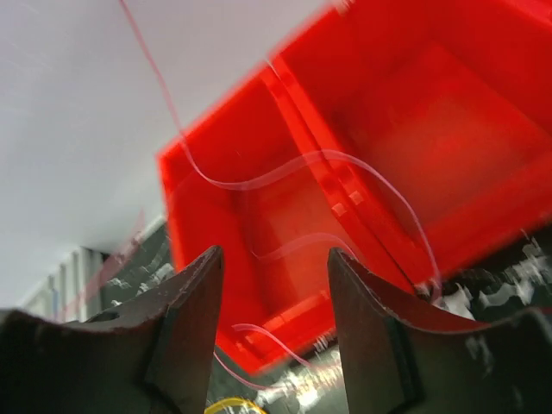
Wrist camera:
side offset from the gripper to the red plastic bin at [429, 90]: 11.4 centimetres right
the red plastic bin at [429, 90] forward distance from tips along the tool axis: 14.8 centimetres
